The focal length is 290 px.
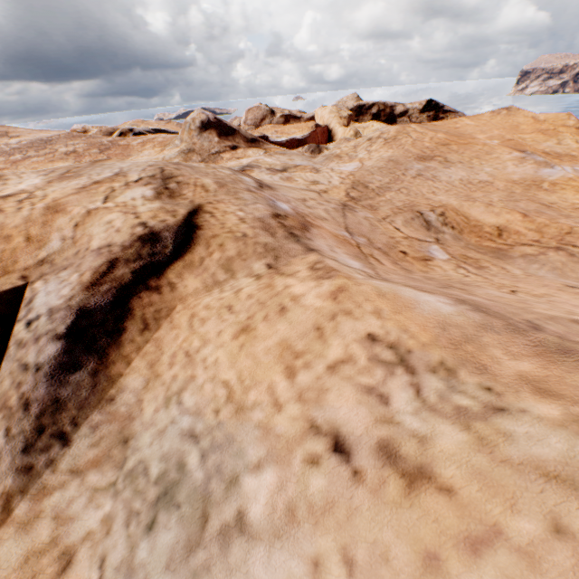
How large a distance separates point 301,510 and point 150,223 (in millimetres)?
4249

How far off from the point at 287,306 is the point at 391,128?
517 inches

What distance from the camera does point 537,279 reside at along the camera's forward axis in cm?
514

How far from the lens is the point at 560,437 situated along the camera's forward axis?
1.66m

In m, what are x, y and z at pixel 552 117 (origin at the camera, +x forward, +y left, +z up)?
(11.78, -10.70, 7.01)

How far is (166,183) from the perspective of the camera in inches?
227

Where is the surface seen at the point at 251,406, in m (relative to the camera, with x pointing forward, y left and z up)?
(2.66, 0.35, -1.08)

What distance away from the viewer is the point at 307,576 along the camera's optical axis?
179cm

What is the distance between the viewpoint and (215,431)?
2.70m

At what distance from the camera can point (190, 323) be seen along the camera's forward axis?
369cm

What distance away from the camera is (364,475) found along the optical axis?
6.37 feet

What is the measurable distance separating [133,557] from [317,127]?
143 feet

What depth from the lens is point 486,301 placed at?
3.08 meters

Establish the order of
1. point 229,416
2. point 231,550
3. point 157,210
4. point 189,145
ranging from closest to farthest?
1. point 231,550
2. point 229,416
3. point 157,210
4. point 189,145

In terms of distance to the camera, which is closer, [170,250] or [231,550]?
[231,550]

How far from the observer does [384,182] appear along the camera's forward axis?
9336 mm

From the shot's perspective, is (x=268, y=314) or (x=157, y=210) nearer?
(x=268, y=314)

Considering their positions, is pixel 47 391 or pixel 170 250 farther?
pixel 170 250

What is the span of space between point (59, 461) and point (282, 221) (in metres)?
4.33

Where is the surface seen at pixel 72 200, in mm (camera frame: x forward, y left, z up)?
(5172, 3871, 1592)

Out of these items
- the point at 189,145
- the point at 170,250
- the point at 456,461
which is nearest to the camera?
the point at 456,461

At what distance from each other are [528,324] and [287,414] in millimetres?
2275

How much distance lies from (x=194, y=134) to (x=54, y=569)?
2180 cm
